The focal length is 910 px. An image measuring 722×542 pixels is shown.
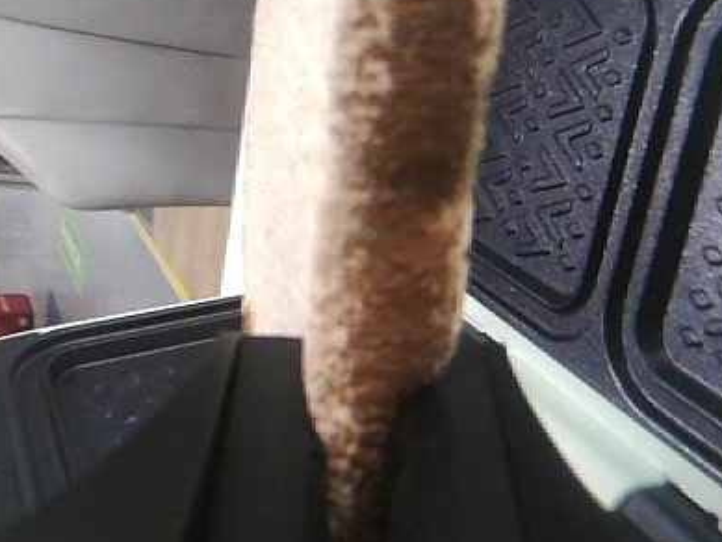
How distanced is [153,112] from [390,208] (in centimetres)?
137.9

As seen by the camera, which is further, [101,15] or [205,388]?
[101,15]

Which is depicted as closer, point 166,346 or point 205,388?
point 205,388

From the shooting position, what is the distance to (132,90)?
4.554 feet

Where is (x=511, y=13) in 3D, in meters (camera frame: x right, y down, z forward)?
(0.056, -0.095, 0.331)

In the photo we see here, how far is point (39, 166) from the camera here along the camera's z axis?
1.322 meters

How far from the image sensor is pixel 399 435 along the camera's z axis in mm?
95

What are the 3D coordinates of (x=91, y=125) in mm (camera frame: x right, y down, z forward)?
(-407, -221, 1369)

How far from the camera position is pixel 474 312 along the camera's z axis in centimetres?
34.7

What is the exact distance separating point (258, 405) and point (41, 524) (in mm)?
28

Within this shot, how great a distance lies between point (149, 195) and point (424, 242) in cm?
132.9

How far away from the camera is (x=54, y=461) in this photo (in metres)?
0.285

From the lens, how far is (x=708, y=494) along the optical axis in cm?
25.7

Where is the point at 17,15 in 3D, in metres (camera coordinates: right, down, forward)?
(-0.505, -0.375, 1.321)

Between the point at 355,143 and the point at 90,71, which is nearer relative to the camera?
the point at 355,143

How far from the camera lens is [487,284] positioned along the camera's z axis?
1.129 ft

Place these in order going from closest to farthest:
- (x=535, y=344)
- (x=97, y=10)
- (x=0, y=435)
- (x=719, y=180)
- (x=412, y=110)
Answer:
(x=412, y=110)
(x=719, y=180)
(x=0, y=435)
(x=535, y=344)
(x=97, y=10)

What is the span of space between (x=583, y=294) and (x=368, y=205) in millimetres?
223

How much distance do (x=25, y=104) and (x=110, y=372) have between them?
1.120 m

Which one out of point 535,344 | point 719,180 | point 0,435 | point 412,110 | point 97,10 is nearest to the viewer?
point 412,110

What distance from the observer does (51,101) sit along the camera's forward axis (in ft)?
4.422

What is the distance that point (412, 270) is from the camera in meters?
0.090

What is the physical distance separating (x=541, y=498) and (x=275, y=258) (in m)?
0.064
